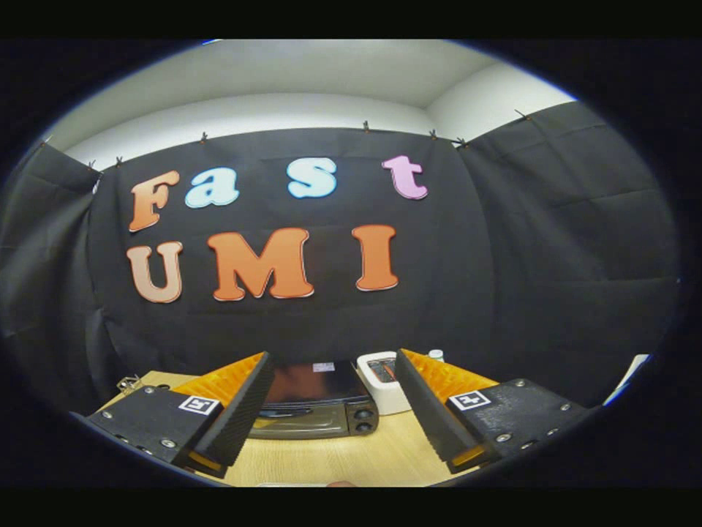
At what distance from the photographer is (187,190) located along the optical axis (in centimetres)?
72.8

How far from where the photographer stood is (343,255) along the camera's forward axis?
832 millimetres

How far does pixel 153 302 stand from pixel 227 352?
1.240 feet

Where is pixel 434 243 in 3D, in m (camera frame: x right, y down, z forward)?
(0.334, -0.093, 0.912)

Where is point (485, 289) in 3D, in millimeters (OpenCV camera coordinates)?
(605, 126, 952)

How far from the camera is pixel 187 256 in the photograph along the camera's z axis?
0.72 metres

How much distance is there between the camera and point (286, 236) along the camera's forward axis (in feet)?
2.60

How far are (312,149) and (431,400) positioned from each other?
976 millimetres

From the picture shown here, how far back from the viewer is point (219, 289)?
0.74 meters

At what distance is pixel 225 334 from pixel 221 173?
0.69 meters

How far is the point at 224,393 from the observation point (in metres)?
0.08

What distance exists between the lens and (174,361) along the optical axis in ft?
2.24

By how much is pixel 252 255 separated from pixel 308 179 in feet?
1.23

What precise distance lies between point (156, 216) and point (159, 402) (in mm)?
981

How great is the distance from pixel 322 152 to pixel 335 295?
0.63 meters

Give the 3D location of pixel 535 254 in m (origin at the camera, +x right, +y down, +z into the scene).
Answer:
(0.791, -0.055, 0.797)

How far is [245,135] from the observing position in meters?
0.78

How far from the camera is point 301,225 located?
811 millimetres
